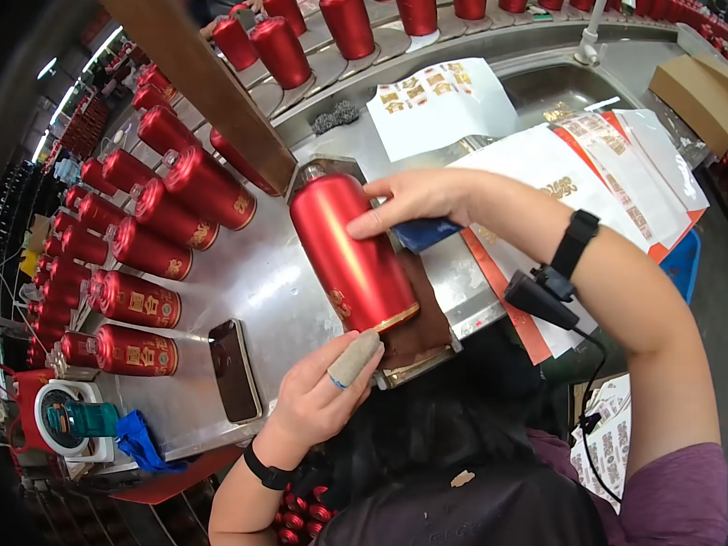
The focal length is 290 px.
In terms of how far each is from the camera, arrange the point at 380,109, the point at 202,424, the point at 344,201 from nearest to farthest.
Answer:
the point at 344,201 < the point at 202,424 < the point at 380,109

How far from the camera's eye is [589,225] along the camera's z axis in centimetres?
18.0

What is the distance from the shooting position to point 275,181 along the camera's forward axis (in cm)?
31.4

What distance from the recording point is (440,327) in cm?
29.0

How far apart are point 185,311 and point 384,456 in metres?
0.422

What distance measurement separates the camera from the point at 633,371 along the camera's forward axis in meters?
0.155

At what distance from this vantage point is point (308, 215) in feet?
0.925

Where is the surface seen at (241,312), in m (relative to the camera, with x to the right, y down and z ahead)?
(-0.194, 0.061, 0.424)

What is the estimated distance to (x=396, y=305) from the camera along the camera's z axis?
0.907ft

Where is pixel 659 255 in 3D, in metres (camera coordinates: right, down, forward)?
(0.420, -0.028, 0.250)

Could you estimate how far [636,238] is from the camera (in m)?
0.274

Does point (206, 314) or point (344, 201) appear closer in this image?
point (344, 201)

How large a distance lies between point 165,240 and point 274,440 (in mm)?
369

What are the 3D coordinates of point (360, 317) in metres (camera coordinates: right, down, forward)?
(-0.004, 0.042, 0.273)

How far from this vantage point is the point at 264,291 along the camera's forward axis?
0.420 m

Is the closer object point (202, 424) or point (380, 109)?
point (202, 424)

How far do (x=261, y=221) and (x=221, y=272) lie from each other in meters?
0.114

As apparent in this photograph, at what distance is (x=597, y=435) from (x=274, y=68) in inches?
42.01

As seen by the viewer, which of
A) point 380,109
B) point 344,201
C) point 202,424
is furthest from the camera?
point 380,109

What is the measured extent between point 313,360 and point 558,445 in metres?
0.375

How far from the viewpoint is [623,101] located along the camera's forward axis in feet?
1.148

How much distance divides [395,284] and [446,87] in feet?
1.265
